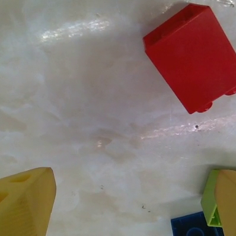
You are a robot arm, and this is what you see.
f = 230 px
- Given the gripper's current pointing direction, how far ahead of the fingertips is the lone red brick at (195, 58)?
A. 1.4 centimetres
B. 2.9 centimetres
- B
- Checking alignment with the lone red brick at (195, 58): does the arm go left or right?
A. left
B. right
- B
